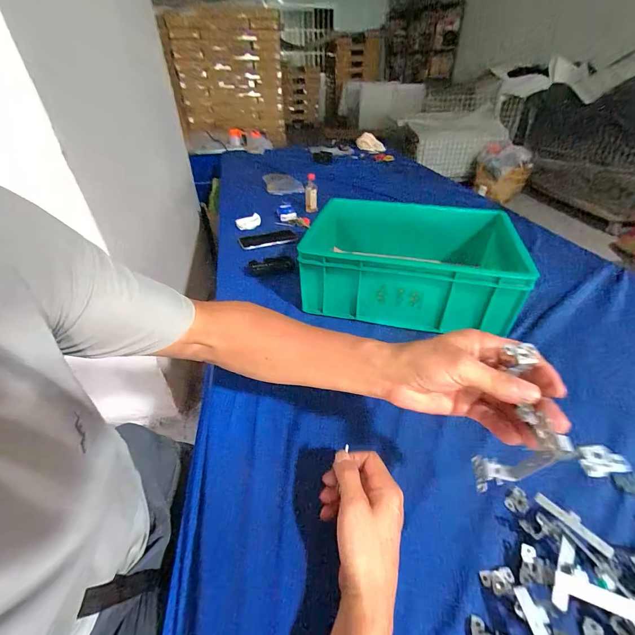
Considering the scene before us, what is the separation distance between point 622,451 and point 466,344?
0.322 meters

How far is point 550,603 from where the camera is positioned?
0.294m

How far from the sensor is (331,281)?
601 millimetres

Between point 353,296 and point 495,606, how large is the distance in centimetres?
45.4

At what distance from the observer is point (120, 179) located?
1295 millimetres

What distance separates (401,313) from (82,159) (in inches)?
53.15

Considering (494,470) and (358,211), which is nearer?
(494,470)

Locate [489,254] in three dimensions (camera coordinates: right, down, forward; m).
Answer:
(0.394, -0.144, 0.731)

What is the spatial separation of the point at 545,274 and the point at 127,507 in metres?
0.931

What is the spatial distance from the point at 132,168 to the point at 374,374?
1420 millimetres

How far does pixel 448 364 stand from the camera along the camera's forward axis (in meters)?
0.271

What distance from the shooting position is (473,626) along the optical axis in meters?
0.288

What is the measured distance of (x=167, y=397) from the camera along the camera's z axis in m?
1.177

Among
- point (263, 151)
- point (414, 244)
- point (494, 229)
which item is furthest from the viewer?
point (263, 151)

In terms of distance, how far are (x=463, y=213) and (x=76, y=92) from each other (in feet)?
4.334

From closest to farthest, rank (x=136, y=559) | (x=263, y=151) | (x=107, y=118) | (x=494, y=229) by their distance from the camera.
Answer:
(x=136, y=559)
(x=494, y=229)
(x=107, y=118)
(x=263, y=151)

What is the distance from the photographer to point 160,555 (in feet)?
1.335

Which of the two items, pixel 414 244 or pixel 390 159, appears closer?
pixel 414 244

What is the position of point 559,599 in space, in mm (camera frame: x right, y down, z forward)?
(213, 249, 282)

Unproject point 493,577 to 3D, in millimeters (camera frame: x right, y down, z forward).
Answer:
(173, 255, 314)

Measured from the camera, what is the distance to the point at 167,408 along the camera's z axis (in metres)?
1.175

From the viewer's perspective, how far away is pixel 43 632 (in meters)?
0.227

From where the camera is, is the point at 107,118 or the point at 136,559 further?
the point at 107,118
